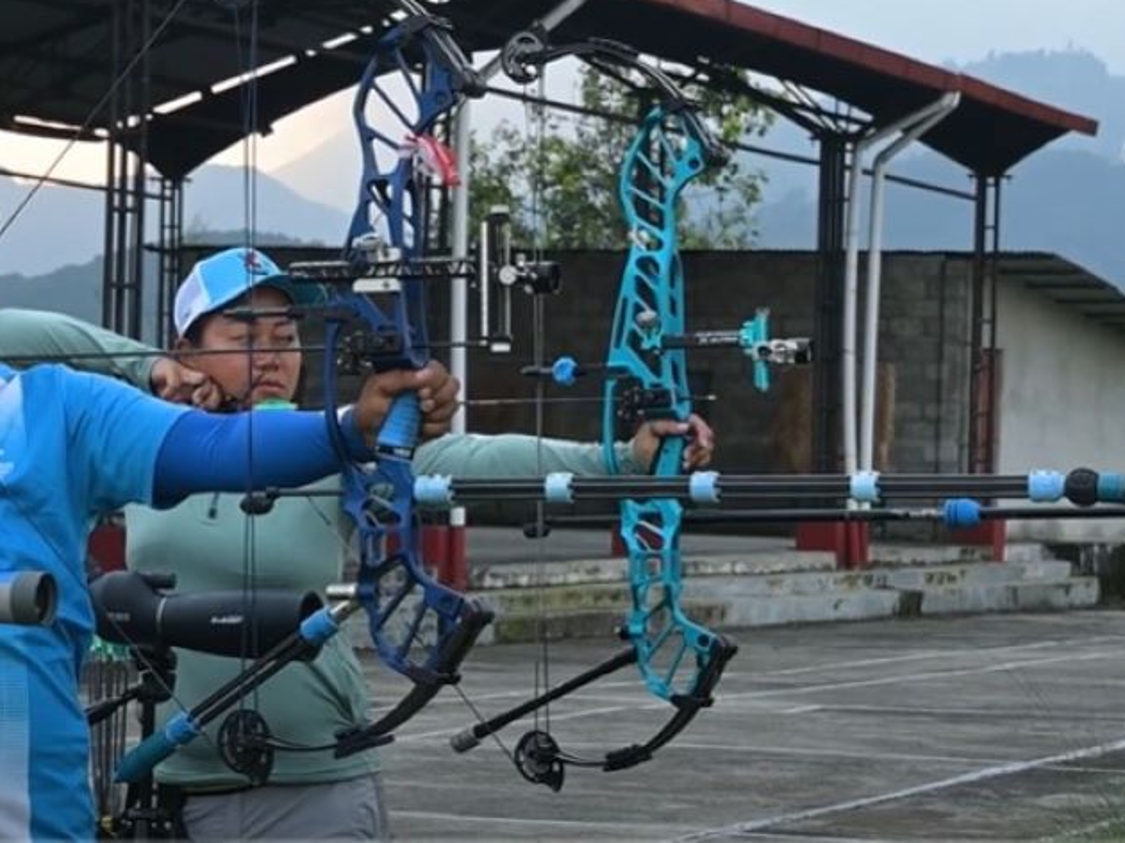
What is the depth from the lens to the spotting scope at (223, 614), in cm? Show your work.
Opposite edges: (90, 582), (320, 608)
Actual size across the line of sight ≈ 31.8 cm
Size in the image = √((320 - 90)² + (608 - 582)²) = 231 px
Focal length ≈ 2920 px
Distance from the camera = focal length · actual size / size in the image = 2920 · 31.8 / 231 = 402.0 cm
